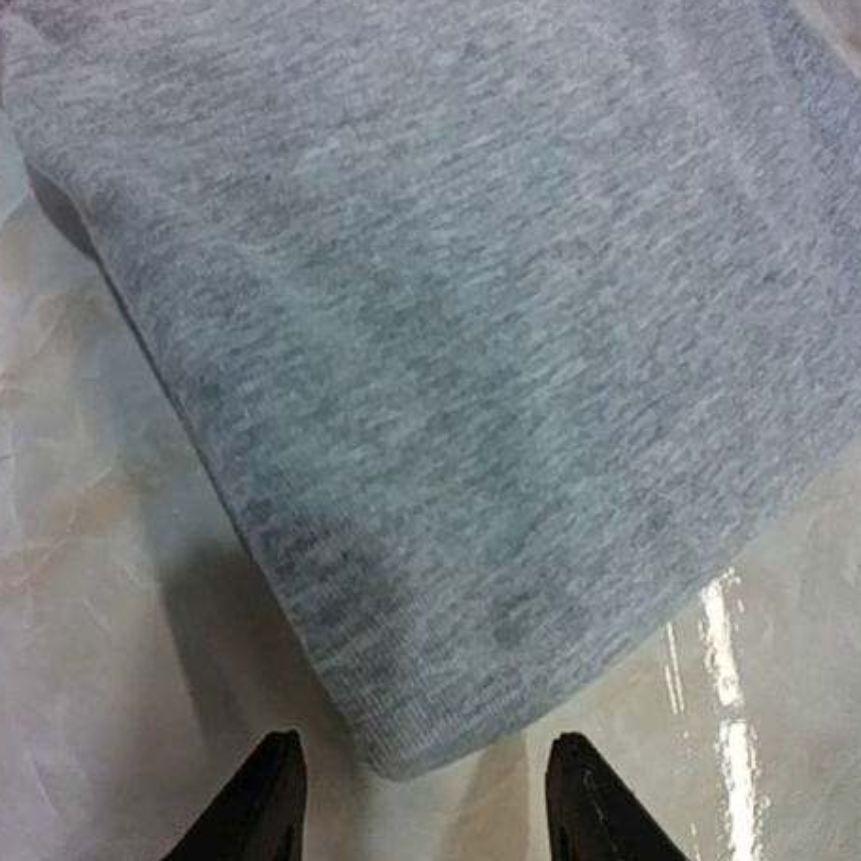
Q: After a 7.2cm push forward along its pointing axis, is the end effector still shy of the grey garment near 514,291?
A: Nope
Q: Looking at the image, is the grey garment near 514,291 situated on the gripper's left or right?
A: Right
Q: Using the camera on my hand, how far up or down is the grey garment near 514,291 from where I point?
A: Up 6.3cm
